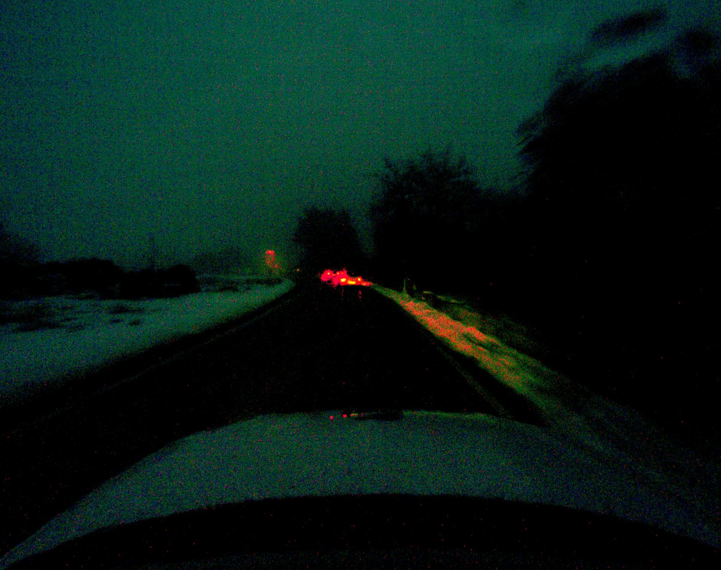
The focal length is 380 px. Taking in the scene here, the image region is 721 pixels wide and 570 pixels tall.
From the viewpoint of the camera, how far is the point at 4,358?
6.86 m

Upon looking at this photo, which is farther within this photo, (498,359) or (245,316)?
(245,316)

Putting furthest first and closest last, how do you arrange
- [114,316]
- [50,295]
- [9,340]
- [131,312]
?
1. [50,295]
2. [131,312]
3. [114,316]
4. [9,340]

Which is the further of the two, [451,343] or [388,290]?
[388,290]

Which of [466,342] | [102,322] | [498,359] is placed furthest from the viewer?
[102,322]

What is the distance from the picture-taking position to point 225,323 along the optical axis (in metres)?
11.3

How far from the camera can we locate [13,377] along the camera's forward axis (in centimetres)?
552

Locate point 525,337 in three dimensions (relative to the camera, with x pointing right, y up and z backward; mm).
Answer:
(2658, -823, -6001)

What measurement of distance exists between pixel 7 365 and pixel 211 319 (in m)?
5.34

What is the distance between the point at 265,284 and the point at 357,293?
8.18 meters

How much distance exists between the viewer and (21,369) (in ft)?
18.8

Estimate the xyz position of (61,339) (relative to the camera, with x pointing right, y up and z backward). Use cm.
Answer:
(-638, -115, -829)

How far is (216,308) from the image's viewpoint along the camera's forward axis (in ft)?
49.0

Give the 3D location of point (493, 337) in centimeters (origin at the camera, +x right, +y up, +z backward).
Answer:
(262, -99, -734)

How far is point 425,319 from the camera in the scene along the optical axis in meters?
10.4

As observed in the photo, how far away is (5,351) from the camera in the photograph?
7.28 metres

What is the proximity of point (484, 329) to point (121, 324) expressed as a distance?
9205mm

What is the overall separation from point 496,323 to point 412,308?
6096mm

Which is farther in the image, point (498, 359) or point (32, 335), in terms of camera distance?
point (32, 335)

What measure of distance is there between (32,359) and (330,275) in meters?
36.5

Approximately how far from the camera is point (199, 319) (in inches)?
448

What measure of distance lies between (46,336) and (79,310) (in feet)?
15.7

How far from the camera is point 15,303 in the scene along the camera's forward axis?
627 inches
